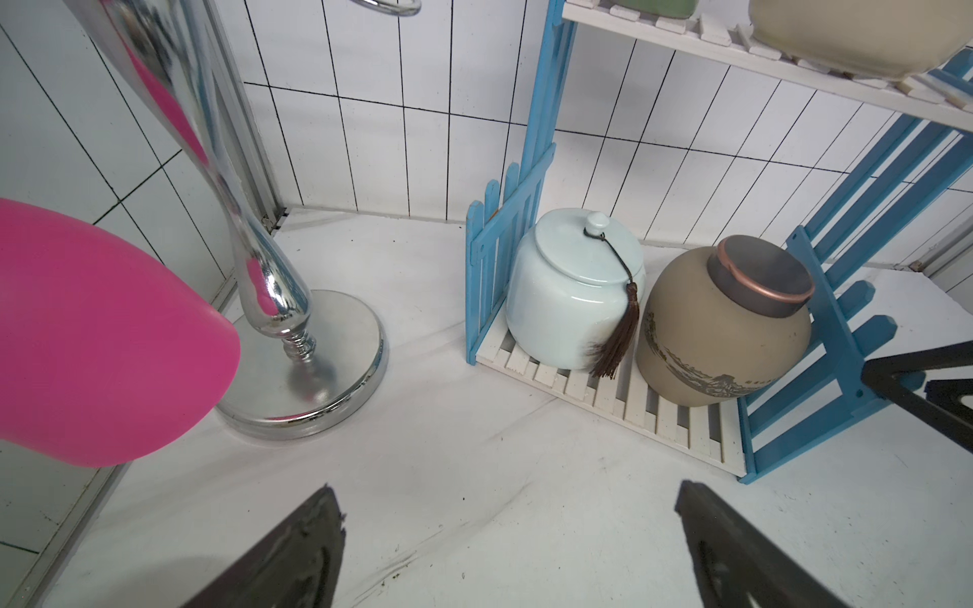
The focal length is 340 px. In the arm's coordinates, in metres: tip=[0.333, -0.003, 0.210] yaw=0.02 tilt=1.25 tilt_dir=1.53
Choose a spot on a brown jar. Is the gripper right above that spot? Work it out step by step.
Brown jar: pixel (724, 334)
Going straight down, the gripper lands at: (453, 597)
Offset right in the picture ≈ 0.182 m
Offset up in the picture ≈ 0.136 m
Picture right, in the arm's axes = (cos(yaw), sin(yaw)) = (cos(0.02), sin(0.02)) = (1.000, 0.020)
Picture up, in the arm's axes = (-sin(yaw), cos(yaw)) = (-0.020, 1.000)
Move = offset right × picture right + offset up × picture up = 0.182 × (1.000, 0.020) + 0.136 × (-0.020, 1.000) = (0.179, 0.140) m
Goal = tip + move = (0.333, -0.003) + (0.179, 0.140) = (0.512, 0.137) m
Distance to move = √(0.179² + 0.140²) = 0.227 m
Lined up (within 0.02 m)? 0.227 ≥ 0.02, so no
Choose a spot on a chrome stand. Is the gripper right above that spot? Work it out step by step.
Chrome stand: pixel (299, 389)
Going straight down, the gripper lands at: (453, 597)
Offset right in the picture ≈ -0.146 m
Offset up in the picture ≈ 0.126 m
Picture right, in the arm's axes = (cos(yaw), sin(yaw)) = (cos(0.02), sin(0.02)) = (1.000, 0.020)
Picture up, in the arm's axes = (-sin(yaw), cos(yaw)) = (-0.020, 1.000)
Move = offset right × picture right + offset up × picture up = -0.146 × (1.000, 0.020) + 0.126 × (-0.020, 1.000) = (-0.149, 0.123) m
Goal = tip + move = (0.333, -0.003) + (-0.149, 0.123) = (0.184, 0.120) m
Distance to move = √((-0.149)² + 0.123²) = 0.193 m
Lined up (within 0.02 m)? 0.193 ≥ 0.02, so no
